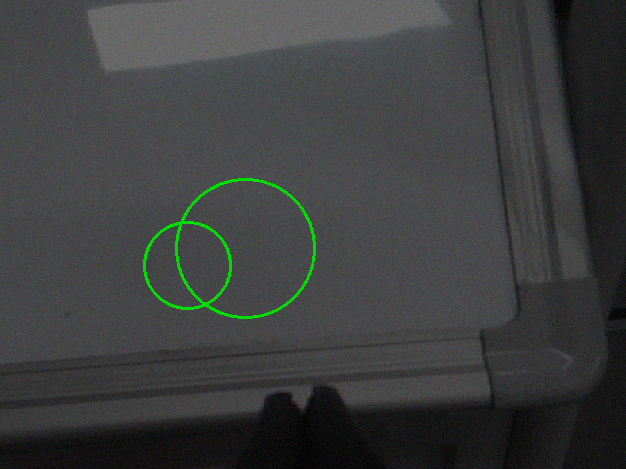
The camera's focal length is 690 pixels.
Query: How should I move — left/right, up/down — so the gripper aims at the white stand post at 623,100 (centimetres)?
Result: right 7.7, up 4.7
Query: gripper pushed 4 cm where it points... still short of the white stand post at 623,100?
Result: Yes.
